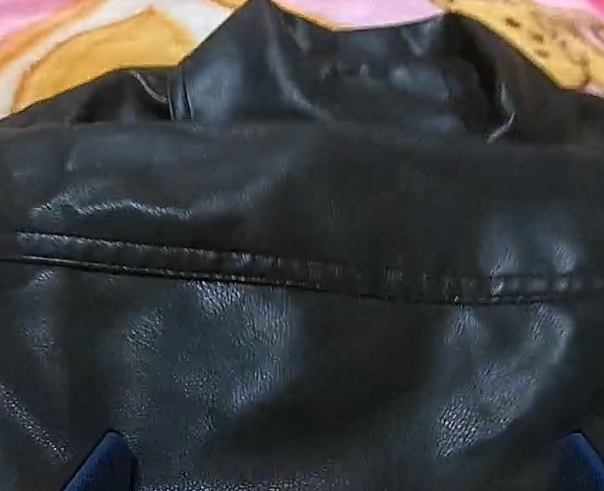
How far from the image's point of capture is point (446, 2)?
0.366 metres

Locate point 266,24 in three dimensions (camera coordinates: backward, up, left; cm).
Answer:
(-22.9, 10.2, 1.7)

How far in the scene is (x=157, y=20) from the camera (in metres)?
0.309

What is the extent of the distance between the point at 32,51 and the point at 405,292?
272mm

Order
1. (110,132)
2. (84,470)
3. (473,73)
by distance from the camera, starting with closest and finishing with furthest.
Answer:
1. (84,470)
2. (110,132)
3. (473,73)

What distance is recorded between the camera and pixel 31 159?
0.467 feet

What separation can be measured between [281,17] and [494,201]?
0.144 meters

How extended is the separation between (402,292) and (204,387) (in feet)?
0.178

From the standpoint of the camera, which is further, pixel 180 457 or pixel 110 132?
pixel 110 132

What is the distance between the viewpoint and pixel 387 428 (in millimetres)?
114

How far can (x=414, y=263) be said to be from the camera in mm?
134

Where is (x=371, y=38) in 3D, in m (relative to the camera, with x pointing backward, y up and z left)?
(-0.281, 0.117, -0.038)

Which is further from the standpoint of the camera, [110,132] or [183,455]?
[110,132]

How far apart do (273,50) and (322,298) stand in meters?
0.136

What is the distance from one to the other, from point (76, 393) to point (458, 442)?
0.090 m

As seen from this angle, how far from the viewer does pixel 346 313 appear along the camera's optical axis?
126 millimetres

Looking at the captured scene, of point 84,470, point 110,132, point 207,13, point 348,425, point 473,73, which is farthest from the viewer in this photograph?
point 207,13

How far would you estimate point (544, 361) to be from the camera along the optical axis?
12.4cm

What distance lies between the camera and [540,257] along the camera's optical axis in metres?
0.138

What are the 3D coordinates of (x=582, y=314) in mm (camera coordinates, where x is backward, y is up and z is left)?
(-131, -18, -78)

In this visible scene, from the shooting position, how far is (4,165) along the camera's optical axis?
13.9 centimetres

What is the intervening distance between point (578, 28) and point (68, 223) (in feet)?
1.381

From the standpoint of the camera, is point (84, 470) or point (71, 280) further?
point (71, 280)
